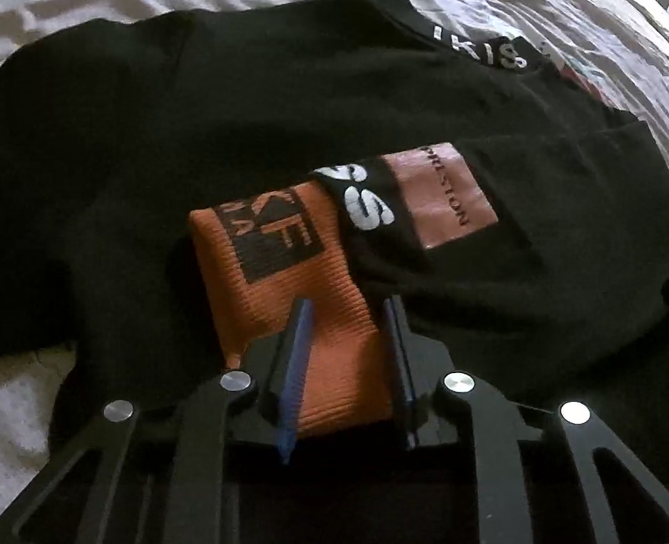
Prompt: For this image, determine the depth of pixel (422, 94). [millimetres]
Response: 182 millimetres

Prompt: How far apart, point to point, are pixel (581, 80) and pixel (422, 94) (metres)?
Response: 0.209 metres

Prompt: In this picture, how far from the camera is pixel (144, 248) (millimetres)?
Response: 114 millimetres

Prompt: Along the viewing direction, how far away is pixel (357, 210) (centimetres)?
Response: 13.8 centimetres

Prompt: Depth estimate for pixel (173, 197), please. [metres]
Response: 0.125 metres

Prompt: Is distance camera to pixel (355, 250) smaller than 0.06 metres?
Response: No

